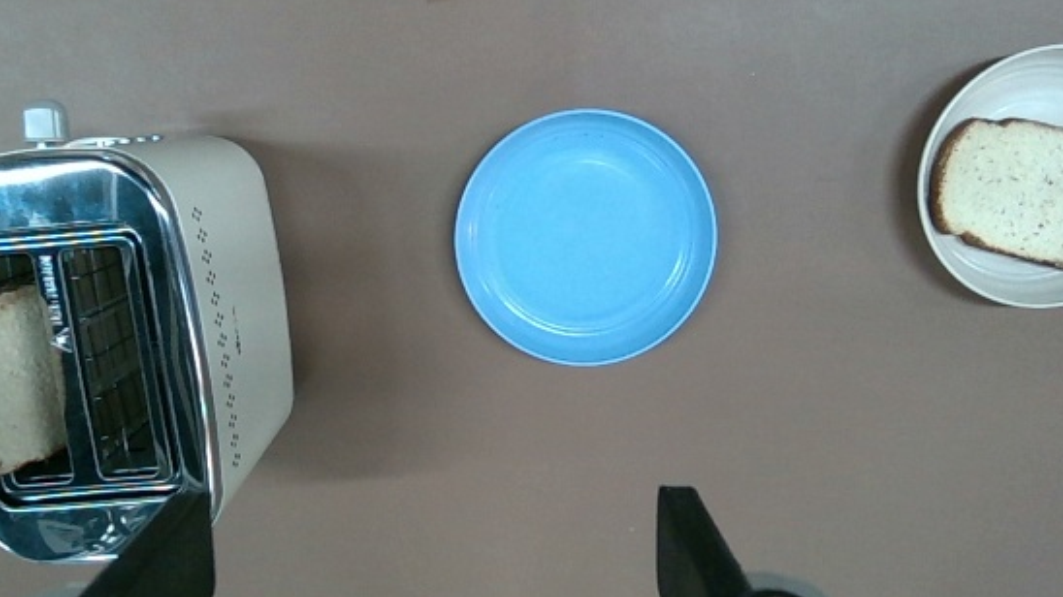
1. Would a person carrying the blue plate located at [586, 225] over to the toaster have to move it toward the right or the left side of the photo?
left
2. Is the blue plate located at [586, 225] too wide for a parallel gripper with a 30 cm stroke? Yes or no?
no
